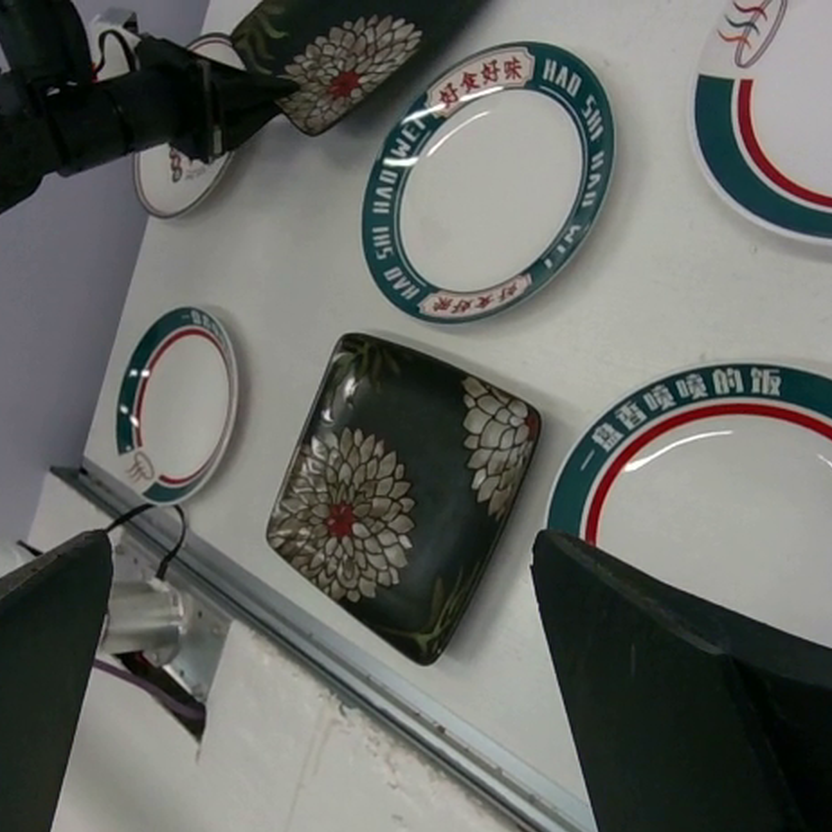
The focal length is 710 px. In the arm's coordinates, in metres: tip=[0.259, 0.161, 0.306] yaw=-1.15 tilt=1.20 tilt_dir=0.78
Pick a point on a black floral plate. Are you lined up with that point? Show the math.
Black floral plate: pixel (413, 454)
Spot straight below the gripper: (721, 572)
Gap right in the picture ~ -0.191 m
Gap up in the picture ~ 0.090 m
Picture right, in the arm's axes = (cos(yaw), sin(yaw)) = (cos(-1.15), sin(-1.15)) = (0.408, -0.913)
Picture up, in the arm's axes = (-sin(yaw), cos(yaw)) = (0.913, 0.408)
Move = gap right * picture right + gap up * picture up = -0.191 * (0.408, -0.913) + 0.090 * (0.913, 0.408) = (0.004, 0.211) m
New position = tip + move = (0.259, 0.161) + (0.004, 0.211) = (0.263, 0.372) m
Length of the move = sqrt(0.004**2 + 0.211**2) = 0.211 m
Lined up (within 0.02 m)? 0.211 >= 0.02, so no
